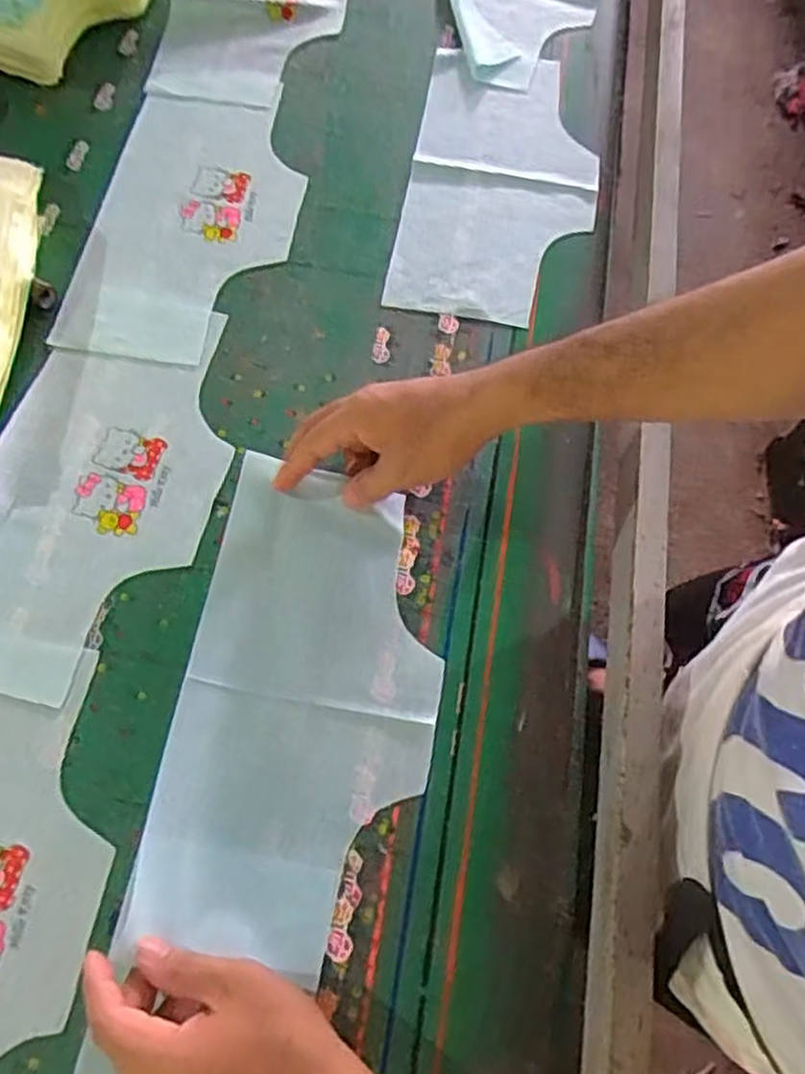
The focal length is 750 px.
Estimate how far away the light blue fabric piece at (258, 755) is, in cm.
49.0
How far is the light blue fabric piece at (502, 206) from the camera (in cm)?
66.8
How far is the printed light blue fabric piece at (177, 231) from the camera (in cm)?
65.4
